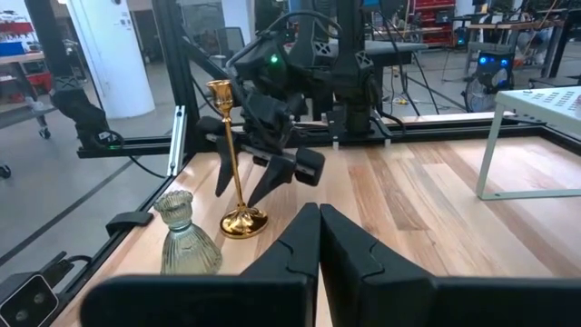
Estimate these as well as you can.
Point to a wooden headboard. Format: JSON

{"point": null}

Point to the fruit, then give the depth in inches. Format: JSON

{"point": null, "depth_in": null}

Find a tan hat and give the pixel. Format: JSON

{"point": null}

